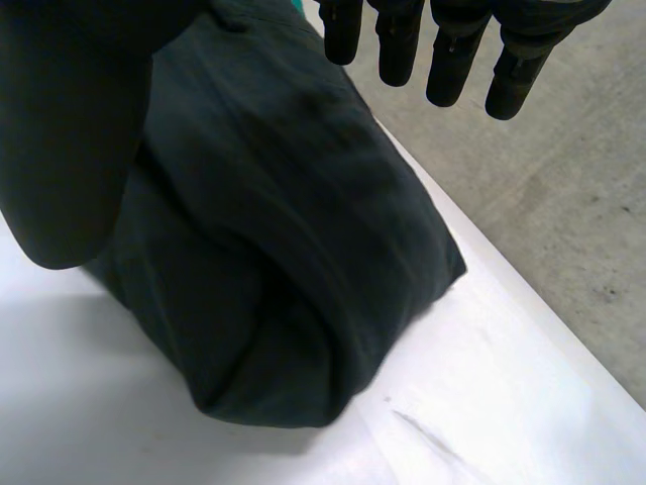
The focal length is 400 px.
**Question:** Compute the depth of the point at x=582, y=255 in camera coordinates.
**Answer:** around 58.4 centimetres

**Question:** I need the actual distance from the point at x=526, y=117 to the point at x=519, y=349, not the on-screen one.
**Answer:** around 44.8 centimetres

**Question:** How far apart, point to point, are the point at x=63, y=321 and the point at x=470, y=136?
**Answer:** around 71.2 centimetres

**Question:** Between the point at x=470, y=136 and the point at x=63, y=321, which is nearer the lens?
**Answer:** the point at x=63, y=321

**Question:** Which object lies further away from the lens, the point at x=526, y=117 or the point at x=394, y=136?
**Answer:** the point at x=394, y=136

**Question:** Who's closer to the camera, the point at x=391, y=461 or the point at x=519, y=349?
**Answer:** the point at x=391, y=461

